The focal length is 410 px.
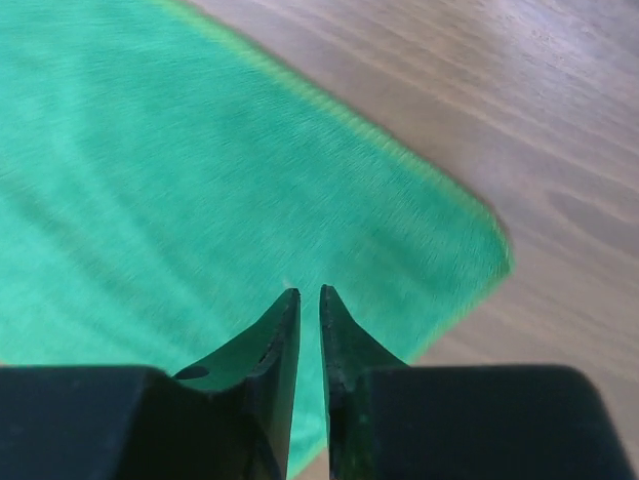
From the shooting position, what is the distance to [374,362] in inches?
3.14

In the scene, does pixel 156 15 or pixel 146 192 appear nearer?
pixel 156 15

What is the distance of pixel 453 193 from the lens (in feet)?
0.49

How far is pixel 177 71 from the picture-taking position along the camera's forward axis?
0.487 feet

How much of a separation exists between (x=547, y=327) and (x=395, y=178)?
0.09 m

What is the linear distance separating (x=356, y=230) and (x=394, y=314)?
0.151 feet

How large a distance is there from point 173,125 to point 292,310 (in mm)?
90

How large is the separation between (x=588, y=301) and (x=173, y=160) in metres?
0.18

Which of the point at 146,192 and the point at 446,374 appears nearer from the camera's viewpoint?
the point at 446,374

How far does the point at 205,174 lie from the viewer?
16.9 centimetres

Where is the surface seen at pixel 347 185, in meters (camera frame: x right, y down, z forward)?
(0.011, -0.021, 0.156)

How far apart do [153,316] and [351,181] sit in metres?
0.14

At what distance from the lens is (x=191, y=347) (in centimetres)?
23.1

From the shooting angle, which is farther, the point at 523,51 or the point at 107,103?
the point at 107,103

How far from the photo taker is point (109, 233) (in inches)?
7.87

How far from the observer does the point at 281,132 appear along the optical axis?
5.95 inches

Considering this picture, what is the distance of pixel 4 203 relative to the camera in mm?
207

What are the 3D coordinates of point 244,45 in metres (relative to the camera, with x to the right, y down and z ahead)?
(-0.026, -0.067, 0.139)

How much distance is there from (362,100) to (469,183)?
0.05 m

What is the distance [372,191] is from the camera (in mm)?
155

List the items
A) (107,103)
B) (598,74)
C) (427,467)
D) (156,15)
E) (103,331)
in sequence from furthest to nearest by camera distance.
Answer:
(103,331) → (107,103) → (156,15) → (598,74) → (427,467)

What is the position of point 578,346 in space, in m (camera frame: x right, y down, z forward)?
(0.111, 0.045, 0.170)

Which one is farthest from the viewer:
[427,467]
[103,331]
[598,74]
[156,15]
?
[103,331]
